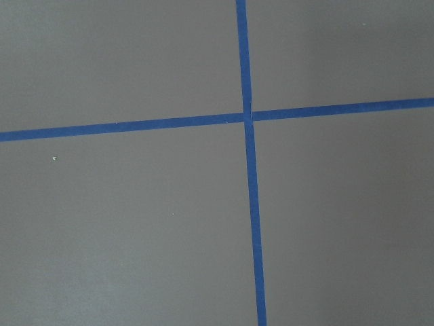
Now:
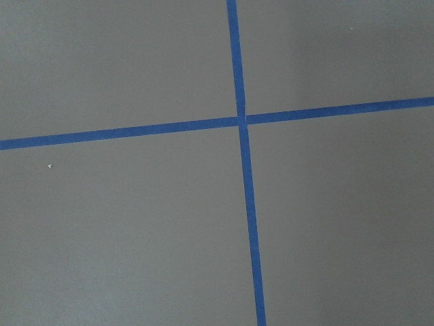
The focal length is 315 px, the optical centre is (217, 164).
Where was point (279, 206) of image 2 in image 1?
[283, 204]
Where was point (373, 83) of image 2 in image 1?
[384, 82]
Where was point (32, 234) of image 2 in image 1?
[36, 225]
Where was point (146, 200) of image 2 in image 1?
[149, 194]
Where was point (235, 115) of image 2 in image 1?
[241, 111]
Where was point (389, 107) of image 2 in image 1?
[400, 107]
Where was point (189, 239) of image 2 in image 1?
[191, 235]
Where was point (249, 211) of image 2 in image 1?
[252, 209]
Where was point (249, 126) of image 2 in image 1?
[255, 123]
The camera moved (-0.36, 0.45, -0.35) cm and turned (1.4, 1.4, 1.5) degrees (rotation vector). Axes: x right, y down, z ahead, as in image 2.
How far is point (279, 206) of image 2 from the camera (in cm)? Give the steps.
Same point in image 1: (283, 204)
Lens distortion: small
With the camera's turn undone = (283, 204) rotated by (-1.4, -1.4, -1.5) degrees = (276, 210)
Shift in y = 210 - 206 = 4 px, too small to triangulate
Estimated depth: about 34.6 cm
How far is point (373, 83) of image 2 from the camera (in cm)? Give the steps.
Same point in image 1: (384, 82)
Lens distortion: small
With the camera's turn undone = (384, 82) rotated by (-1.4, -1.4, -1.5) degrees = (371, 87)
Shift in y = 87 - 83 = 4 px, too small to triangulate
Estimated depth: about 33.7 cm
